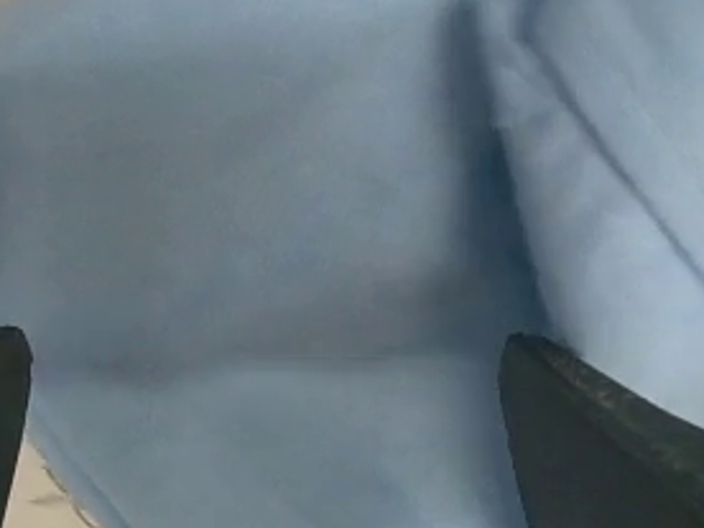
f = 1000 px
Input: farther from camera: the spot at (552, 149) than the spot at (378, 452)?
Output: No
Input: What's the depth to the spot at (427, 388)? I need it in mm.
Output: 166 millimeters
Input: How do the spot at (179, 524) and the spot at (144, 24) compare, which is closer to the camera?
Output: The spot at (144, 24)
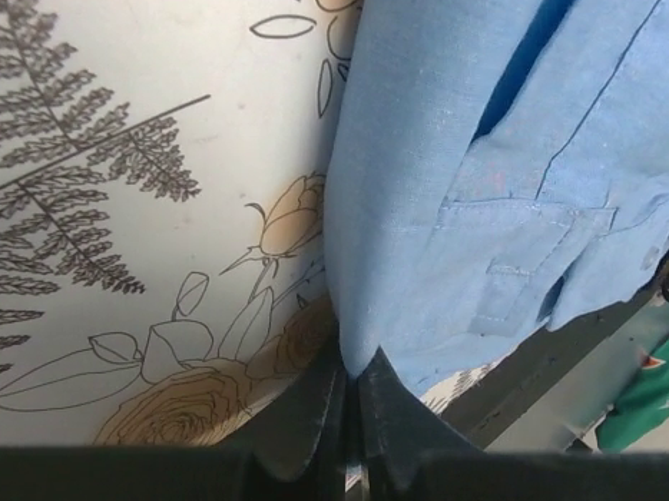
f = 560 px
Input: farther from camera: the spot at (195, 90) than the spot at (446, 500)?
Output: Yes
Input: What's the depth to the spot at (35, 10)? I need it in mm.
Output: 63 millimeters
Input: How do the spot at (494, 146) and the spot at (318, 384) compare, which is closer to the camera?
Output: The spot at (318, 384)
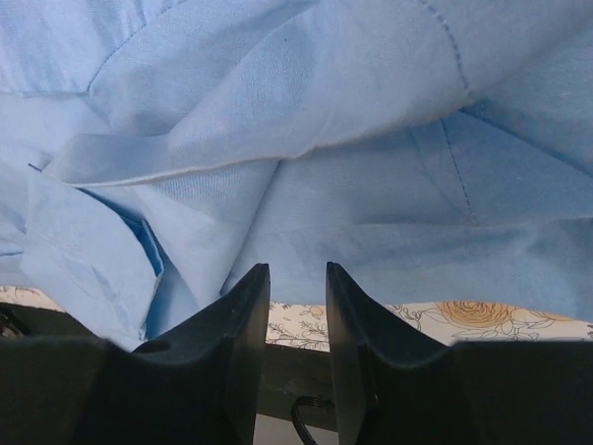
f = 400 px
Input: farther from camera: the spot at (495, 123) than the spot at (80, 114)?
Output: No
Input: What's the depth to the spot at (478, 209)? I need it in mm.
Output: 119 millimeters
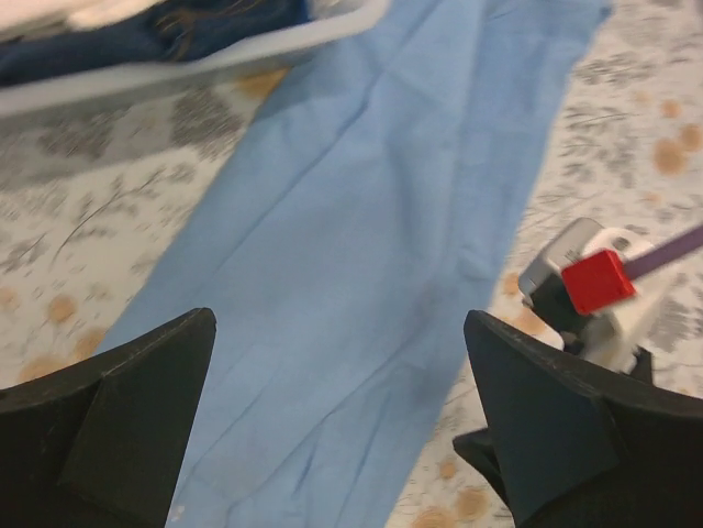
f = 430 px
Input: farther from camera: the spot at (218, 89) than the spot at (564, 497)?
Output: Yes
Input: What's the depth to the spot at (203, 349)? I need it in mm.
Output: 140 millimeters
